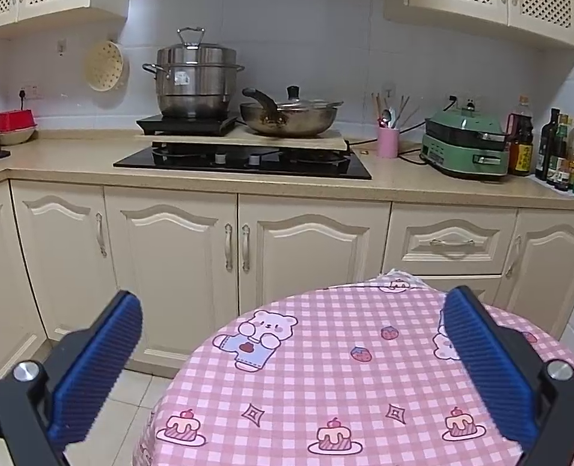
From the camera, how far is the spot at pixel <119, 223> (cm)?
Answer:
The spot at pixel <119, 223> sits about 102.3 cm away.
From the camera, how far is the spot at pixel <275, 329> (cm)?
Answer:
The spot at pixel <275, 329> sits about 53.0 cm away.
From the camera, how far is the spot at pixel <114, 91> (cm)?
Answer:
The spot at pixel <114, 91> sits about 141.4 cm away.
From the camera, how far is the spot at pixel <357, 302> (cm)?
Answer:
The spot at pixel <357, 302> sits about 60.2 cm away.
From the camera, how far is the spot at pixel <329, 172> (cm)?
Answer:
The spot at pixel <329, 172> sits about 103.8 cm away.
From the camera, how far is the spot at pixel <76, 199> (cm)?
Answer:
The spot at pixel <76, 199> sits about 100.6 cm away.
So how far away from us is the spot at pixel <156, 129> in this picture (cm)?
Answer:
It's 106.4 cm away.
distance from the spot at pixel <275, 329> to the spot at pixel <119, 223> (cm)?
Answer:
Around 70.6 cm, point to point.
